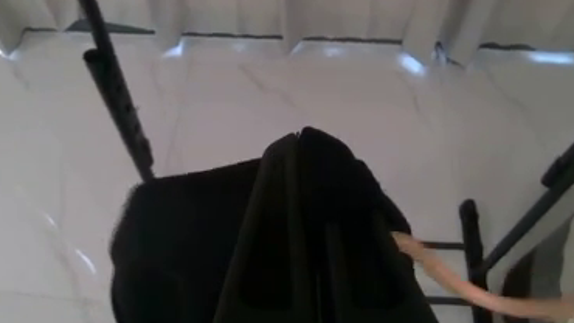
<question>Is the surface at (526,286) nearer the camera than the surface at (498,17), or is it the reverse? Return JSON.</question>
<answer>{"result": "surface at (526,286)"}</answer>
<question>Determine whether the surface at (190,125) is located at a distance greater than 70 cm from the camera. Return JSON.</question>
<answer>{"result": true}</answer>
<question>Looking at this photo, what's the depth of the surface at (438,224), in cm? Return JSON.</question>
<answer>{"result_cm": 134}</answer>
<question>How far does the camera sit from the surface at (456,50), in cm? Return JSON.</question>
<answer>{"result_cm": 158}</answer>
<question>How far is the surface at (33,152) from me, looking through this camera, in cm? Return JSON.</question>
<answer>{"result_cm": 143}</answer>
<question>How far is the surface at (518,13) from me, looking through this camera, in cm? Return JSON.</question>
<answer>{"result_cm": 152}</answer>
<question>What distance is there between the surface at (33,152) and the surface at (526,286), in cm? Return JSON.</question>
<answer>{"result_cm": 132}</answer>
